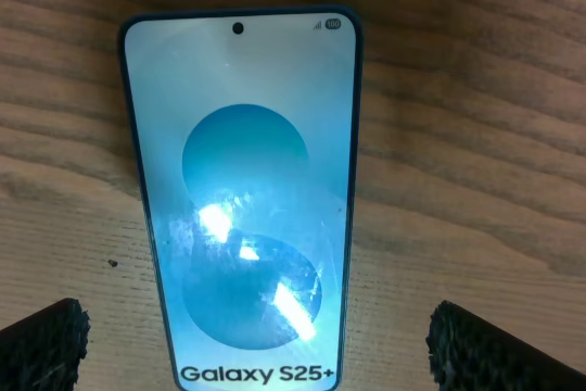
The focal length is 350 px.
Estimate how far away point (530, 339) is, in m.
0.161
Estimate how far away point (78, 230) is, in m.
0.139
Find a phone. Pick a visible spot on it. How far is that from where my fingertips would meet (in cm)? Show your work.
Where the fingertips would meet: pixel (257, 320), depth ≈ 9.5 cm
Phone: pixel (242, 77), depth ≈ 11.0 cm
Forward = object depth − fingertip depth = 11.0 − 9.5 = 1.5 cm
Right of the fingertips ≈ -0.5 cm
Down from the fingertips ≈ -7.0 cm
Straight-line distance = √(forward² + right² + down²) = √(1.5² + (-0.5)² + (-7.0)²) = 7.2 cm
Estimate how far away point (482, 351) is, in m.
0.074
